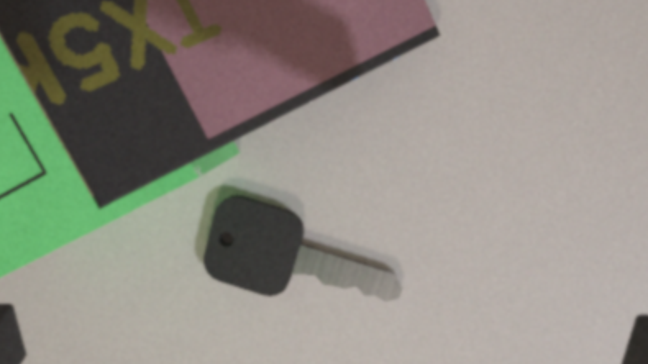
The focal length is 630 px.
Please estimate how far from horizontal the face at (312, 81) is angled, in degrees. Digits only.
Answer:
34
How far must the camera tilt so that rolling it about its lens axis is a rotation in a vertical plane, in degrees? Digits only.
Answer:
78
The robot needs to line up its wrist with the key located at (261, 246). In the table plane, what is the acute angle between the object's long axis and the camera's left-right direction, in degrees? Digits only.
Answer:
16
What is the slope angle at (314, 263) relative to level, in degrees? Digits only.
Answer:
0
